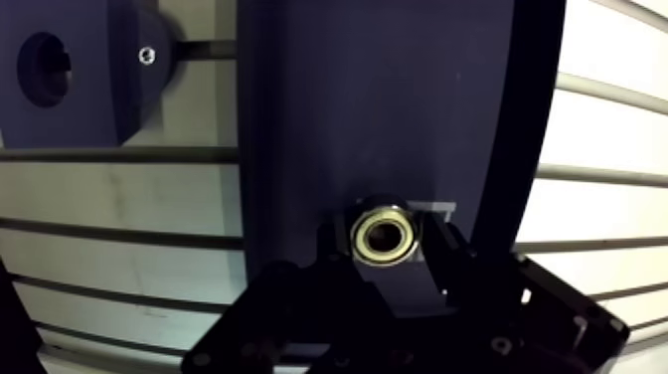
1. Quick check: how far is point (x=438, y=211) from point (x=344, y=72)? I need it in inches.
3.2in
2. Depth reading at point (x=255, y=238)? I need it in inches.
7.0in
3. distance camera point (x=95, y=53)
I need it in inches.
5.0in
4. farther from camera: point (x=344, y=72) than point (x=355, y=203)? (yes/no)
No
